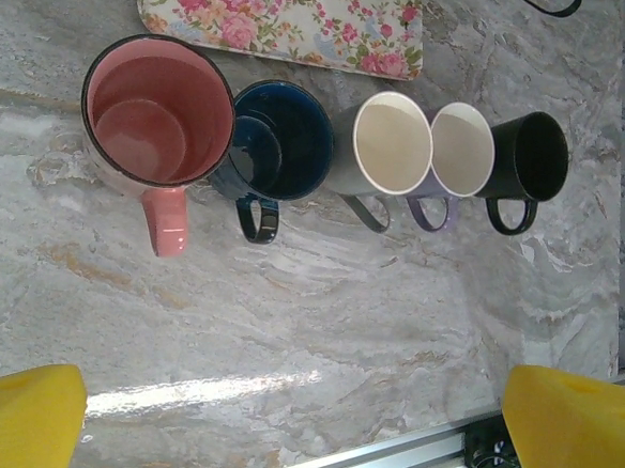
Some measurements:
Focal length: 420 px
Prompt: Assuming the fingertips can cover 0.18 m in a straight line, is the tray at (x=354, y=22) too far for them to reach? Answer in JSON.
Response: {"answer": true}

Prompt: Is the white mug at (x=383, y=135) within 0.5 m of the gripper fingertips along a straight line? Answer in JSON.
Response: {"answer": true}

